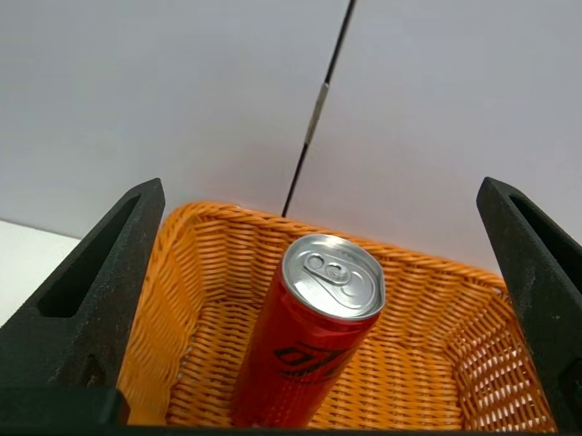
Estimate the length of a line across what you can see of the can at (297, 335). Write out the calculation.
Real size ~ 5.3 cm
Endpoints: (257, 320), (352, 355)
Size in pixels = sqrt((352 - 257)**2 + (355 - 320)**2) = 101 px
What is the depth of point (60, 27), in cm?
25.7
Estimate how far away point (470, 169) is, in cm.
29.2
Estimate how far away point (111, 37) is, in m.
0.26
